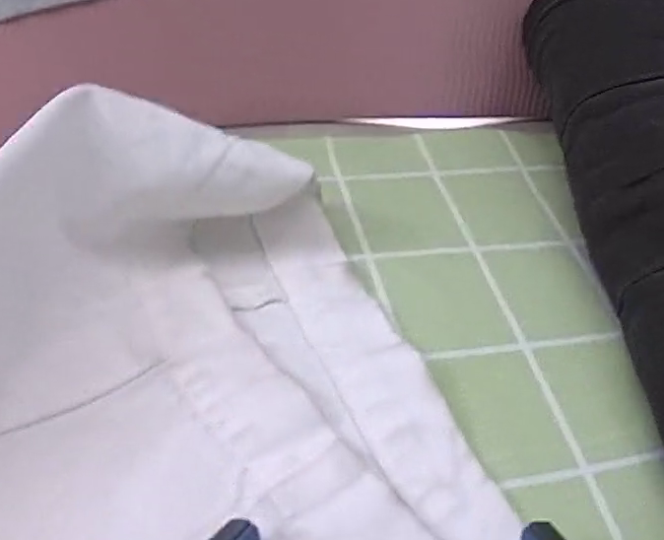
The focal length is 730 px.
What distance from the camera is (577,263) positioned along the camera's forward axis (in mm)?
253

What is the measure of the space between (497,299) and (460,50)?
13.0 centimetres

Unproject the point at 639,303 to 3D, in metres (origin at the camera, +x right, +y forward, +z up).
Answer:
(0.092, 0.208, -0.009)

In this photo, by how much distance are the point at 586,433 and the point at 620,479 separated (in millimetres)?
17

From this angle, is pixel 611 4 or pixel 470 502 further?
pixel 611 4

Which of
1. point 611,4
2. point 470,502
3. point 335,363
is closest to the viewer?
point 470,502

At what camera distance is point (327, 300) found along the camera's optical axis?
20.0cm

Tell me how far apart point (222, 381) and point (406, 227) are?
0.352ft

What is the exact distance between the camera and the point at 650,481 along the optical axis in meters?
0.183

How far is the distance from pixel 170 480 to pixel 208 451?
0.44 inches

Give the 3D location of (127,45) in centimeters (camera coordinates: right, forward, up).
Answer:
(-8.3, 28.1, 9.1)

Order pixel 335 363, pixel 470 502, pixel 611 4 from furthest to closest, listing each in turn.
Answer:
pixel 611 4 → pixel 335 363 → pixel 470 502

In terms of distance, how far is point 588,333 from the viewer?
8.90 inches

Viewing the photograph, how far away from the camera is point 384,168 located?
287 millimetres

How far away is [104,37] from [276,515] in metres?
0.209

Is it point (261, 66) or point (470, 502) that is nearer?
point (470, 502)

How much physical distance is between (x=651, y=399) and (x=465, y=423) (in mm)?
55

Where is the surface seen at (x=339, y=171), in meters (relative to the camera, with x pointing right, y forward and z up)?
(0.003, 0.283, 0.038)

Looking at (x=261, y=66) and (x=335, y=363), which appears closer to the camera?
(x=335, y=363)

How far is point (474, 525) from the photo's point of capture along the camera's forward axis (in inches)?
6.00

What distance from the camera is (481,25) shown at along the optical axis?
30.8 cm

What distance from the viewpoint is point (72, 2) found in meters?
0.270

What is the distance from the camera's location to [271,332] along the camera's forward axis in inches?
7.61
